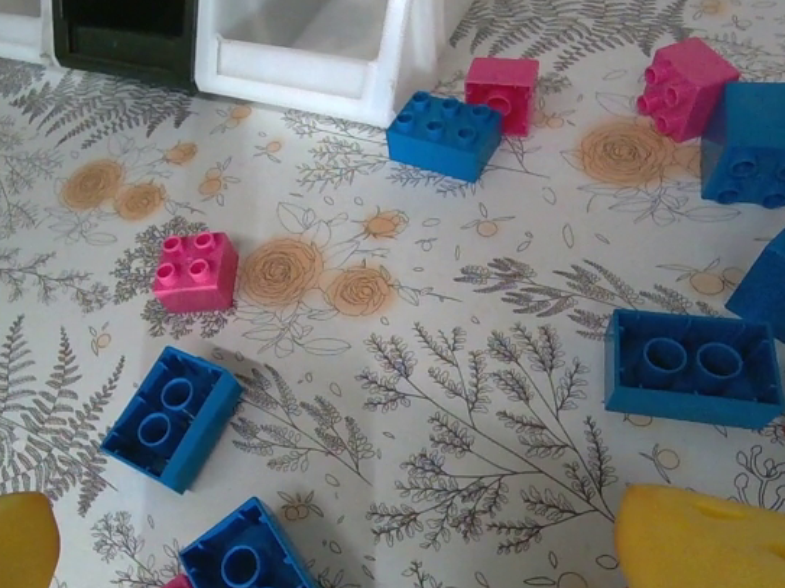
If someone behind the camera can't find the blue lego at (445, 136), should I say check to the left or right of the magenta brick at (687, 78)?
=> left
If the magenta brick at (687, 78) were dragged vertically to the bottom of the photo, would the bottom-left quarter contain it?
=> no
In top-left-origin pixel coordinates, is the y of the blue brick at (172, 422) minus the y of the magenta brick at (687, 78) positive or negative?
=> positive
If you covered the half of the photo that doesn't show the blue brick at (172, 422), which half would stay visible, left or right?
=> left
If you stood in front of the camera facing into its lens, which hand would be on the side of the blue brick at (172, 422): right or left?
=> right
